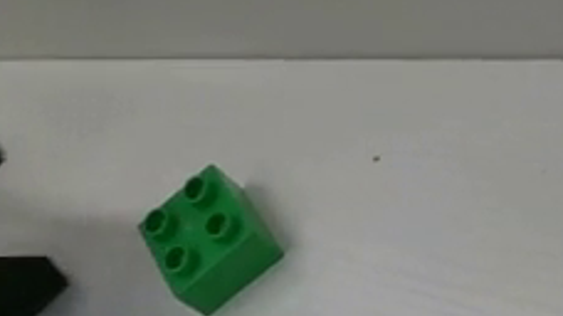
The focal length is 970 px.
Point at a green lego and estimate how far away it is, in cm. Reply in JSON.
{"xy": [211, 245], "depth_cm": 28.7}
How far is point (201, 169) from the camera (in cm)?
32.7
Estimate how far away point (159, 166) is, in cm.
33.7
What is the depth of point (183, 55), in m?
0.35
